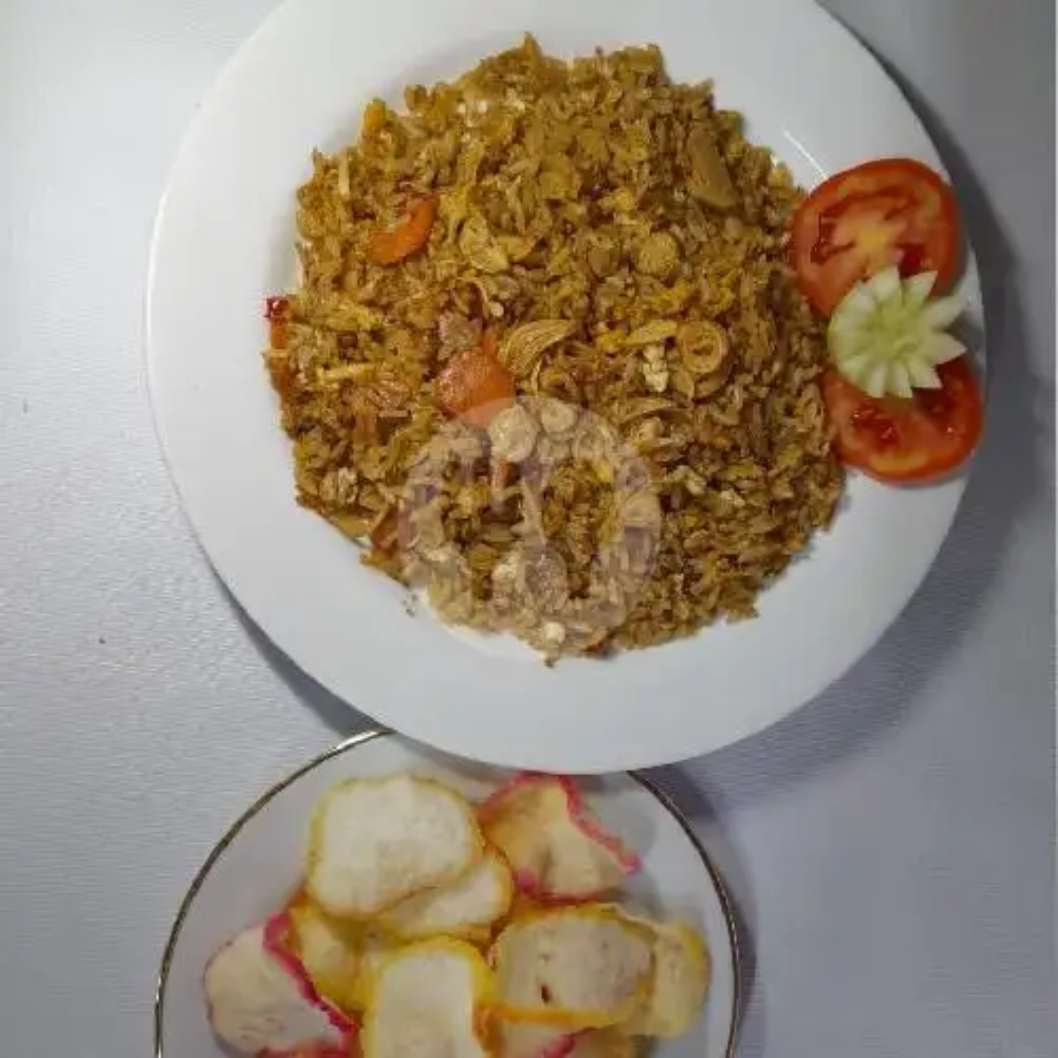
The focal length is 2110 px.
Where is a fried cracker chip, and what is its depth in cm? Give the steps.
Pixel: (388, 843)
Edges: (307, 874), (472, 813)
Span in pixels = sqrt((472 - 307)^2 + (874 - 813)^2) = 176 px
Physical span ≈ 5.4 cm
Depth = focal length * physical span / span in pixels = 2110 * 5.4 / 176 = 64.7 cm
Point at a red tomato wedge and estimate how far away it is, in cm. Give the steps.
Pixel: (874, 229)
Edges: (792, 257), (955, 202)
Span in pixels = sqrt((955 - 792)^2 + (257 - 202)^2) = 172 px
Physical span ≈ 5.1 cm
Depth = focal length * physical span / span in pixels = 2110 * 5.1 / 172 = 62.6 cm
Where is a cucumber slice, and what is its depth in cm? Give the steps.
Pixel: (894, 335)
Edges: (834, 362), (959, 301)
Span in pixels = sqrt((959 - 834)^2 + (362 - 301)^2) = 139 px
Physical span ≈ 4.1 cm
Depth = focal length * physical span / span in pixels = 2110 * 4.1 / 139 = 62.2 cm
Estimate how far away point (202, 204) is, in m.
0.62
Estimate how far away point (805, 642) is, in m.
0.63
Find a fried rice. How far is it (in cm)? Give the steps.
Pixel: (582, 348)
Edges: (455, 81), (667, 640)
Span in pixels = sqrt((667 - 455)^2 + (640 - 81)^2) = 598 px
Physical span ≈ 17.4 cm
Depth = focal length * physical span / span in pixels = 2110 * 17.4 / 598 = 61.4 cm
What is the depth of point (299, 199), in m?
0.62
